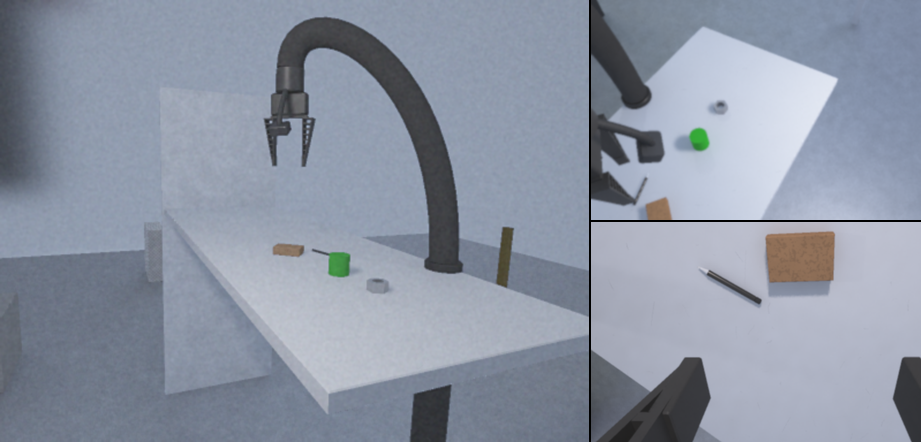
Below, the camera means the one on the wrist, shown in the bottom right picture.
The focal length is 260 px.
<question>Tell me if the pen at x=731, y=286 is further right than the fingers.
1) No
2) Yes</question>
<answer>1</answer>
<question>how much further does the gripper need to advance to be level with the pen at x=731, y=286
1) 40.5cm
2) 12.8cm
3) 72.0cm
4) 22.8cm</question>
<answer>4</answer>
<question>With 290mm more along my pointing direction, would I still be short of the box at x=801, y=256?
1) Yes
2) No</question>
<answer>2</answer>
